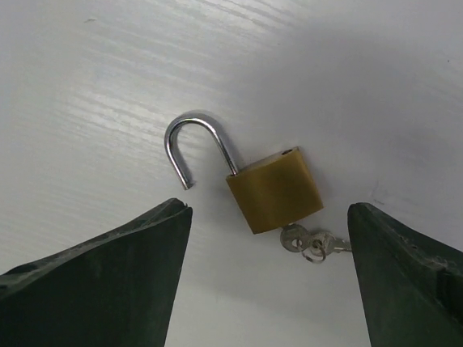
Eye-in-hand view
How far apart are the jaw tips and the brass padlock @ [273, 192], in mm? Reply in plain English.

The brass padlock @ [273, 192] lies roughly 14 millimetres from the fingertips.

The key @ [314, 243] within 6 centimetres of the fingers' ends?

Yes

